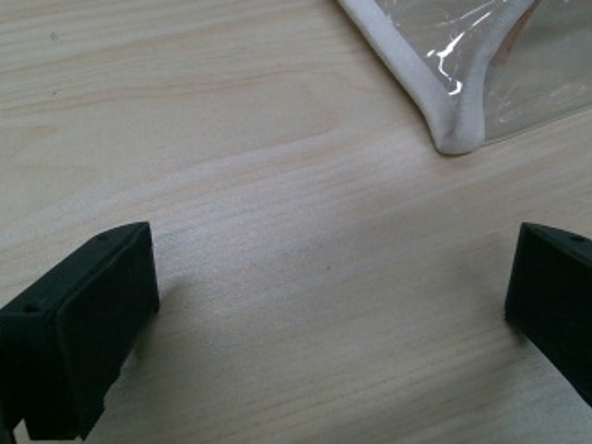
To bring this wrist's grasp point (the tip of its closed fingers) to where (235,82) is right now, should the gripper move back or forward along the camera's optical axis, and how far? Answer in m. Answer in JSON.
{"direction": "forward", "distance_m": 0.023}

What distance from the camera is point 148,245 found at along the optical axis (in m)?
0.086

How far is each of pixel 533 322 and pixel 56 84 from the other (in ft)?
0.515

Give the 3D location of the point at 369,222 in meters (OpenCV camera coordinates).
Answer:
(0.021, 0.000, 0.113)

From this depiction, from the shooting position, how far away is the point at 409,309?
0.334 ft

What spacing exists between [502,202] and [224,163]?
0.271 feet

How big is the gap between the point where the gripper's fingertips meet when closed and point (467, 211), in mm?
41

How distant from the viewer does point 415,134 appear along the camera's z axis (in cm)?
12.7

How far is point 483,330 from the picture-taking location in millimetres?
100

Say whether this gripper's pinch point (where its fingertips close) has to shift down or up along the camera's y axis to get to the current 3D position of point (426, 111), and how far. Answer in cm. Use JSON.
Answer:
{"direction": "up", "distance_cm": 4.3}

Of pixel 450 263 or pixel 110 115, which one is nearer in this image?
pixel 450 263

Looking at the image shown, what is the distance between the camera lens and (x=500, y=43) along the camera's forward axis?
145mm

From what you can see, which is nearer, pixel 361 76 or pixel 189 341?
pixel 189 341

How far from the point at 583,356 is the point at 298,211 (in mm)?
72

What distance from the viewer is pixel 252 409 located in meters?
0.092

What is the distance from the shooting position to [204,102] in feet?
0.436

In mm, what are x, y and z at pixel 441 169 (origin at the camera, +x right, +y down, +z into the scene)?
(44, -16, 121)

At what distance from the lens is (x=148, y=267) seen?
0.282ft

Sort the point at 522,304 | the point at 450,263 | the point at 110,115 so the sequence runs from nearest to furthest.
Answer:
the point at 522,304, the point at 450,263, the point at 110,115

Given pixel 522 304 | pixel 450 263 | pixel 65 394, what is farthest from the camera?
pixel 450 263

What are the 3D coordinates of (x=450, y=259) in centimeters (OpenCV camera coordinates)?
(4.2, 1.0, 10.8)

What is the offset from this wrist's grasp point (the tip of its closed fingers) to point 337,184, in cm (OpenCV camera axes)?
(0.3, -1.9, 0.5)

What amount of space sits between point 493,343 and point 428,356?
17 mm

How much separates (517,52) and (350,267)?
10.4 centimetres

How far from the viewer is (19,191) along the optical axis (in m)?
0.118

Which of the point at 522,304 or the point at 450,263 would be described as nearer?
the point at 522,304

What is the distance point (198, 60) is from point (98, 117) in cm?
3.9
